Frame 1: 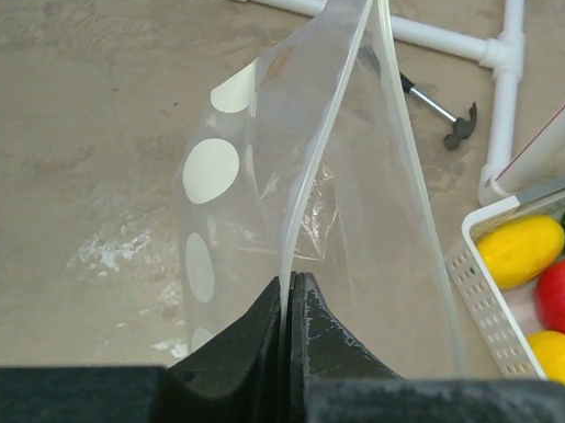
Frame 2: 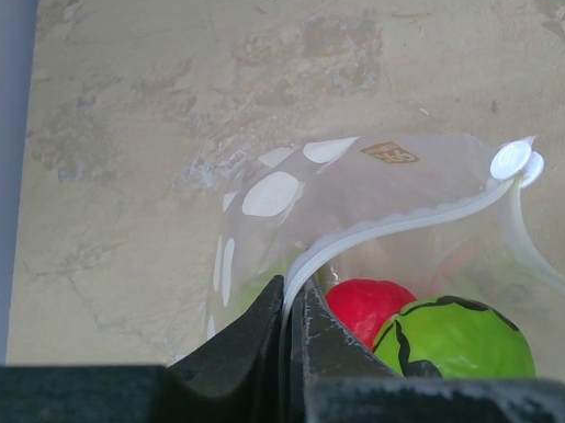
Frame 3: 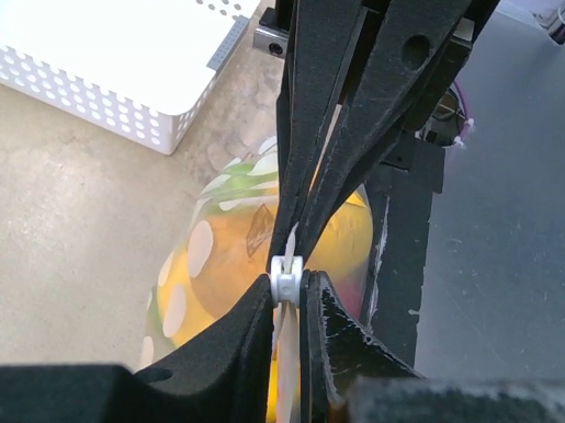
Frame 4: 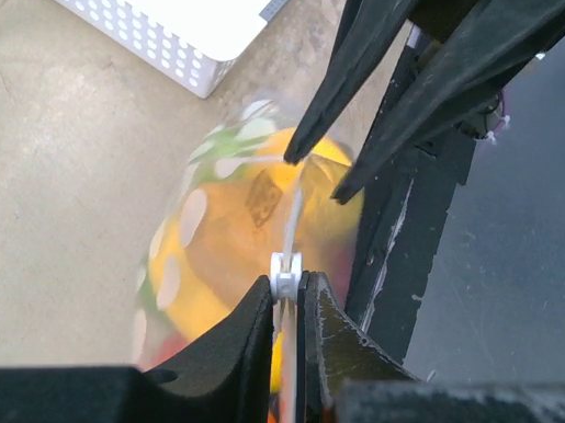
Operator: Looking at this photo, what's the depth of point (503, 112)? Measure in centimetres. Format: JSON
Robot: {"estimate_cm": 55.8}
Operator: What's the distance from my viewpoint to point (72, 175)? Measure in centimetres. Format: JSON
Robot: {"estimate_cm": 40.7}
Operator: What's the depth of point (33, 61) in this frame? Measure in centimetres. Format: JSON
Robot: {"estimate_cm": 42.6}
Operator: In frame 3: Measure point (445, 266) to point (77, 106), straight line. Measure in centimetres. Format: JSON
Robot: {"estimate_cm": 39.3}
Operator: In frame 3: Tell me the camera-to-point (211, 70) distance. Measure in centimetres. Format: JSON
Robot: {"estimate_cm": 43.0}
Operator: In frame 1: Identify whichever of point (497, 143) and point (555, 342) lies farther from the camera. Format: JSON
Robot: {"estimate": "point (497, 143)"}
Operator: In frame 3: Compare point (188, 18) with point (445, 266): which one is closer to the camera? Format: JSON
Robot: {"estimate": "point (445, 266)"}
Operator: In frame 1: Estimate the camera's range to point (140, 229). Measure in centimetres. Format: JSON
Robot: {"estimate_cm": 48.0}
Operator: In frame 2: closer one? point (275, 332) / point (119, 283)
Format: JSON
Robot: {"estimate": "point (275, 332)"}
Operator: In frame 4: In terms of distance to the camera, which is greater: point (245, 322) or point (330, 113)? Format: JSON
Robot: {"estimate": "point (330, 113)"}
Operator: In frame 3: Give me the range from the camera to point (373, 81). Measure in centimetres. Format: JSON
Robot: {"estimate_cm": 13.1}
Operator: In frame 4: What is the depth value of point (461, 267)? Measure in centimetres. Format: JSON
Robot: {"estimate_cm": 48.1}
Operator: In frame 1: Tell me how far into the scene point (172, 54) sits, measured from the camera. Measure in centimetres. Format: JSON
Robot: {"estimate_cm": 56.2}
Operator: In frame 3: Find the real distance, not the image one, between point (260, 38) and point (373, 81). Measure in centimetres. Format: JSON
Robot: {"estimate_cm": 7.4}
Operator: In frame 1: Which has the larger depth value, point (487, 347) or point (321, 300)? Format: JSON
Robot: {"estimate": "point (487, 347)"}
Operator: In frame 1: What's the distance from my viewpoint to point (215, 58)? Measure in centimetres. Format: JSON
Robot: {"estimate_cm": 56.2}
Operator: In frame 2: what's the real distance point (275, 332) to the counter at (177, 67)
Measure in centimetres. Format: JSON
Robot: {"estimate_cm": 42.7}
